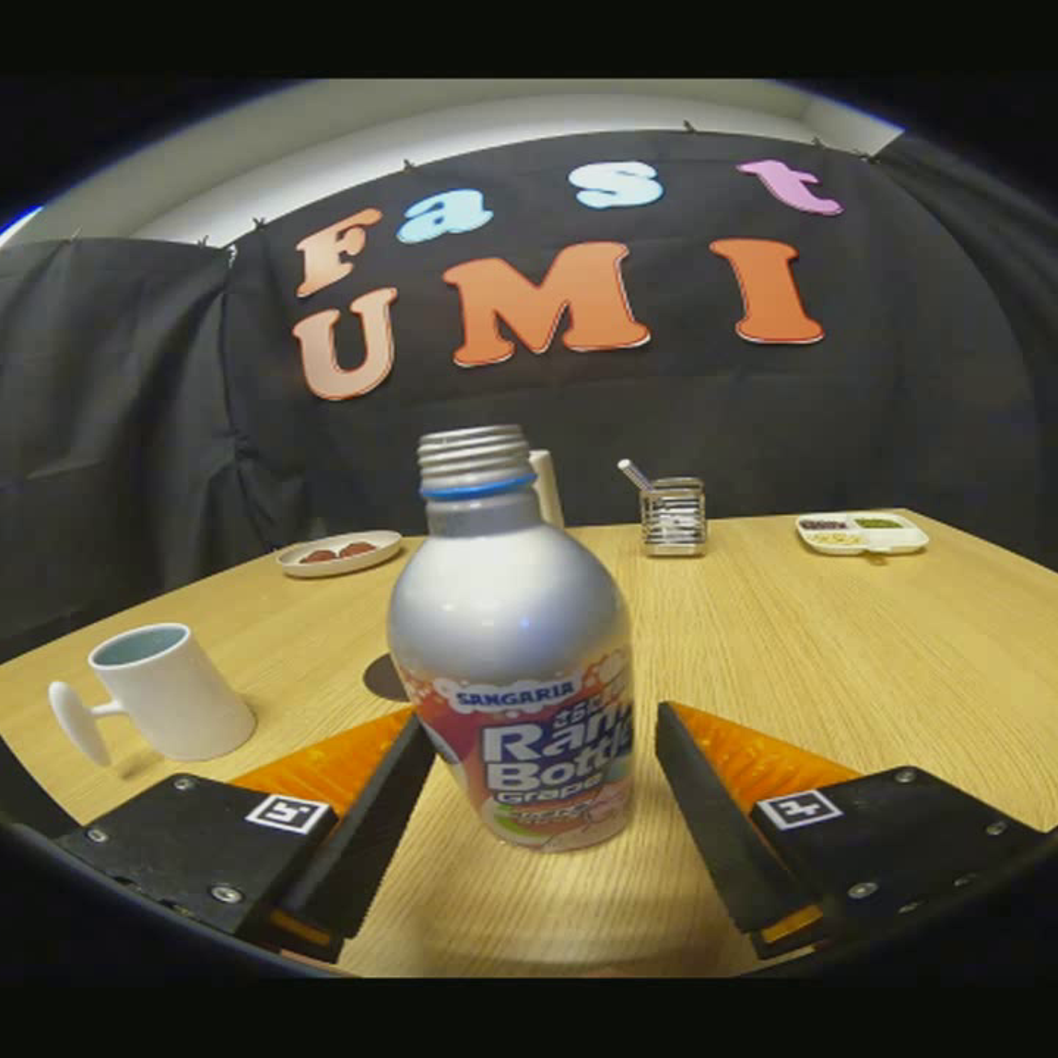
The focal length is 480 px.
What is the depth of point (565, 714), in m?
0.115
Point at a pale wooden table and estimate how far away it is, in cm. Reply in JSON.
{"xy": [870, 663], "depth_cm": 24.8}
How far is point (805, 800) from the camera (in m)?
0.070
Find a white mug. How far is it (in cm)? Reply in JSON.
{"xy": [165, 695], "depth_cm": 20.7}
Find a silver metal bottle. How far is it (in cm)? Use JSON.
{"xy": [512, 654], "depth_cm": 10.7}
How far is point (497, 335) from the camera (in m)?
0.840
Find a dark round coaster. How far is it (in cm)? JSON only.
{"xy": [385, 678], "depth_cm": 34.0}
